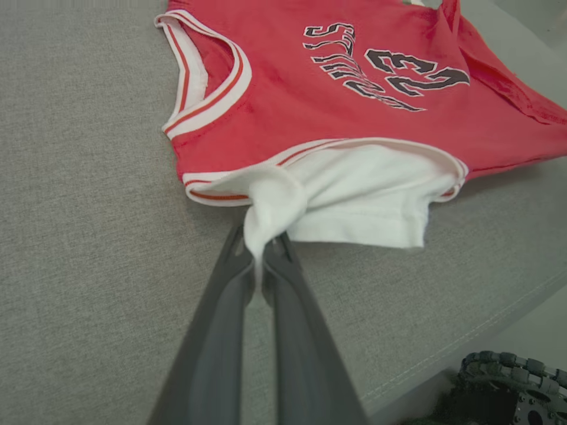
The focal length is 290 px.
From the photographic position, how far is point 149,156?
0.203m

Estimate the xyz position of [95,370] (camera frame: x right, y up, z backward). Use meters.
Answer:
(-0.104, -0.088, -0.149)

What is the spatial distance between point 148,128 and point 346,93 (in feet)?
0.563

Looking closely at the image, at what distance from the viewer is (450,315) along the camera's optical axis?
9.34 inches

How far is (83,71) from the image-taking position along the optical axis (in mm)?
220

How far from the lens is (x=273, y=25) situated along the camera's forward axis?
11.78 inches

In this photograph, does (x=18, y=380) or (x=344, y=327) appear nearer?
(x=18, y=380)

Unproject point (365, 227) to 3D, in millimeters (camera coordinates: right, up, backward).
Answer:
(37, -7, -138)

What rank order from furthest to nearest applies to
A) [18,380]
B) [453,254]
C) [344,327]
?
[453,254] > [344,327] > [18,380]

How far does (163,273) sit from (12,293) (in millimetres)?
86

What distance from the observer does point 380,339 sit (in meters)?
0.212

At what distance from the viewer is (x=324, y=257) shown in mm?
216

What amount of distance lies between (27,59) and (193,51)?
14.2cm

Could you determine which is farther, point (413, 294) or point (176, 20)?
point (176, 20)

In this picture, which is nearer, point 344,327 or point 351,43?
point 344,327

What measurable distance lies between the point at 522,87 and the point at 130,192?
426 millimetres

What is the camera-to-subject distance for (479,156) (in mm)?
262

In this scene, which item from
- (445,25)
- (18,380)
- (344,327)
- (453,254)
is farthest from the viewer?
(445,25)

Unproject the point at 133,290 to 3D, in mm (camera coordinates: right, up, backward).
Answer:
(-91, -48, -168)

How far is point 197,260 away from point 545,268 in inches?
12.51

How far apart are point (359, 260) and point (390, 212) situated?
0.296ft

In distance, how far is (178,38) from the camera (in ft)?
0.850

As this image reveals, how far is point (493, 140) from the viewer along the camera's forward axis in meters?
0.287
